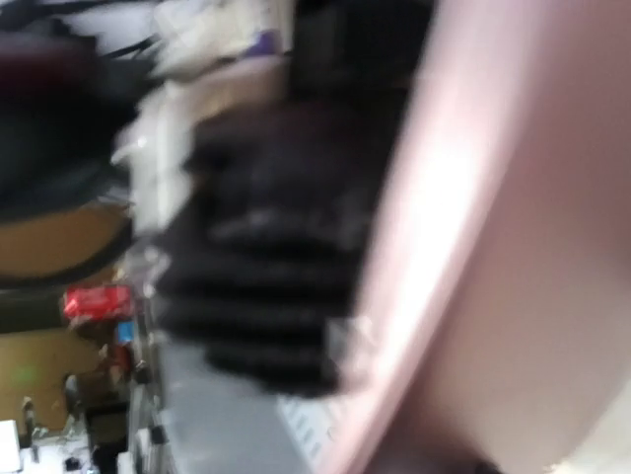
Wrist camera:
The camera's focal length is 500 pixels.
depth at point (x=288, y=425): 33.7 cm
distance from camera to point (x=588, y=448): 14.8 cm
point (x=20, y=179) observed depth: 12.3 cm
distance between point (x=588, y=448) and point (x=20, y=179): 19.2 cm
